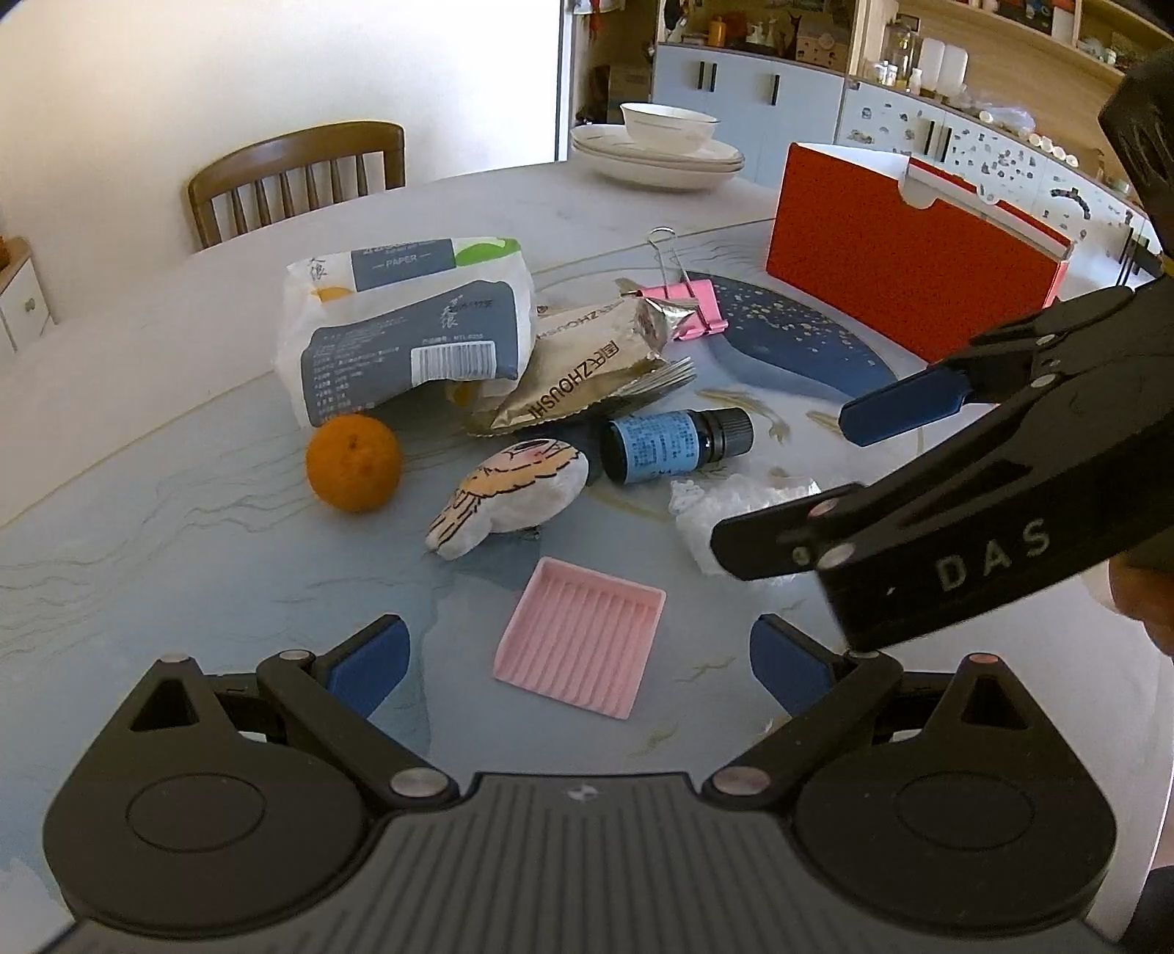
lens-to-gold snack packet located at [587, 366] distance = 21 cm
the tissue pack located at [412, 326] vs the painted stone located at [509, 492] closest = the painted stone
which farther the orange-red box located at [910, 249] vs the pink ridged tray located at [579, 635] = the orange-red box
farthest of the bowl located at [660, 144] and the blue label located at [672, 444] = the bowl
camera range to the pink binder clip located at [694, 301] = 26 cm
